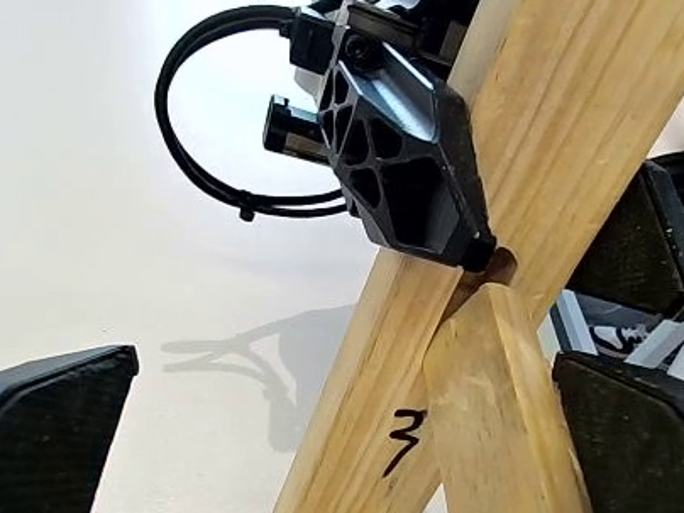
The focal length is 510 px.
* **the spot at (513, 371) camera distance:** 9 cm
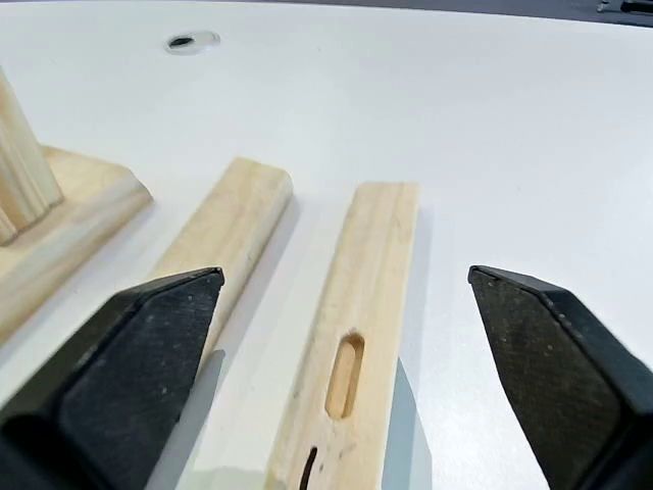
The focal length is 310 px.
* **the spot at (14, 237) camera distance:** 16 cm
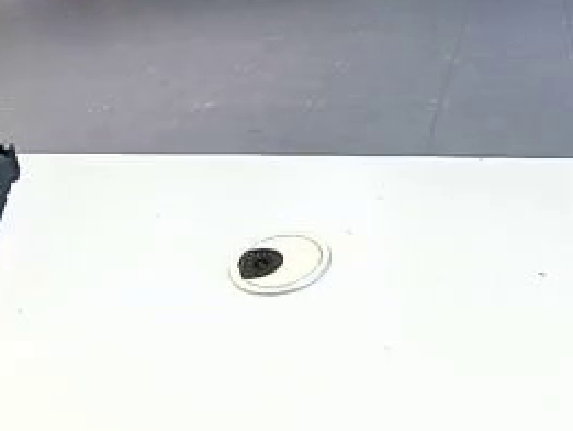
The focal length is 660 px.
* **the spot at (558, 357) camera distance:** 30 cm
